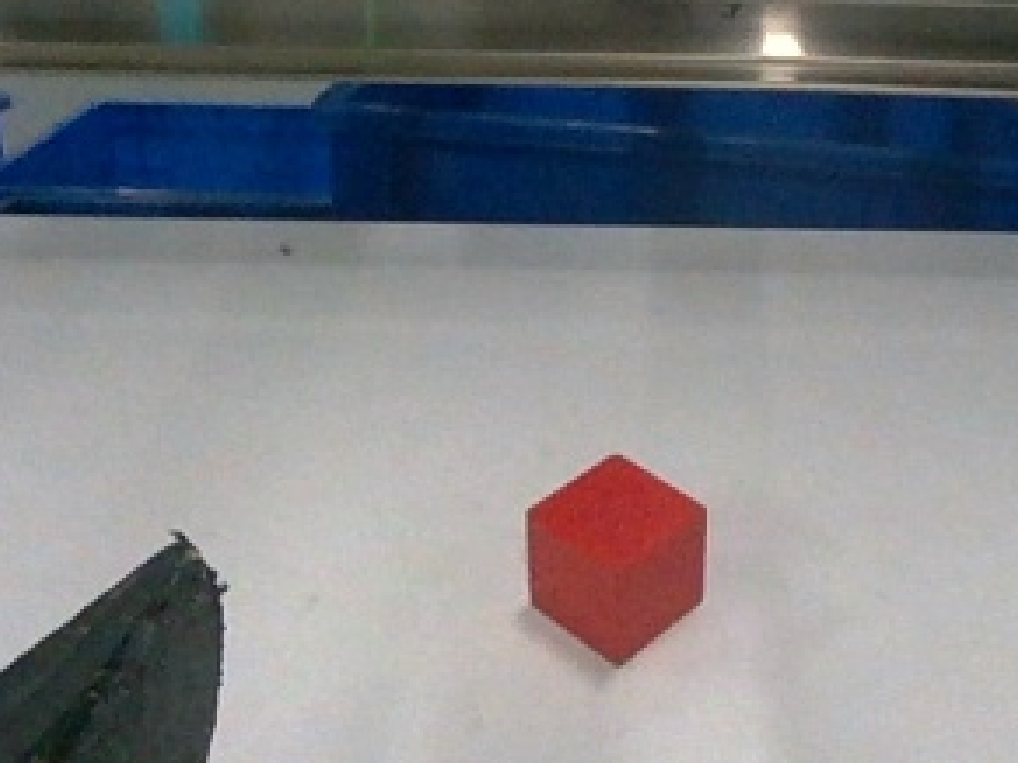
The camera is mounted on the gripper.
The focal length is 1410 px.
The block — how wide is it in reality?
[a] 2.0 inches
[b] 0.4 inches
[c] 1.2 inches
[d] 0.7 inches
a
